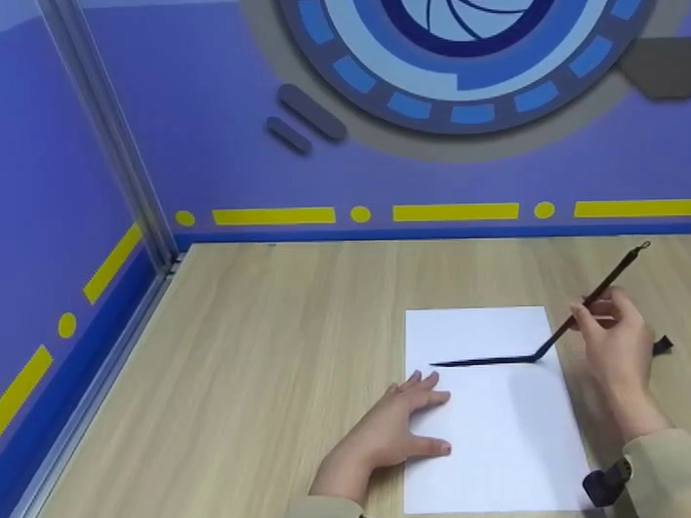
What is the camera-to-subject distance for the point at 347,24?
70.4 centimetres

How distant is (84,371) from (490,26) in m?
0.77

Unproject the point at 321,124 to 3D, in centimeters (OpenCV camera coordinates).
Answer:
(-3.6, -21.3, 81.4)

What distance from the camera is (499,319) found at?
2.500 ft

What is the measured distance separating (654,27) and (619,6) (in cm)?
6.1

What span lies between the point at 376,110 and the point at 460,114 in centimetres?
13.0

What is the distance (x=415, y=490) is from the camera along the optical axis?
0.59m

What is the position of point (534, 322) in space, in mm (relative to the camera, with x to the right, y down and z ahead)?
(282, 96, 750)

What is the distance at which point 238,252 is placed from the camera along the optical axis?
0.96 m

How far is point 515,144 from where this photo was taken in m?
0.80

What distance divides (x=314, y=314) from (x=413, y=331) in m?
0.16

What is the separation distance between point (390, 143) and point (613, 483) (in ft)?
1.82

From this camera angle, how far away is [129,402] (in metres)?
0.74

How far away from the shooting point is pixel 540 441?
1.984 feet

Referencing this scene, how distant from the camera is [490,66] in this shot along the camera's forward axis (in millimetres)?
716

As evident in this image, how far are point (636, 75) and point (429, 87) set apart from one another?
0.31 metres

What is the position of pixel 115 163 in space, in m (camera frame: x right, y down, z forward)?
(-0.360, -0.154, 0.867)

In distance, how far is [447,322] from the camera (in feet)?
2.52
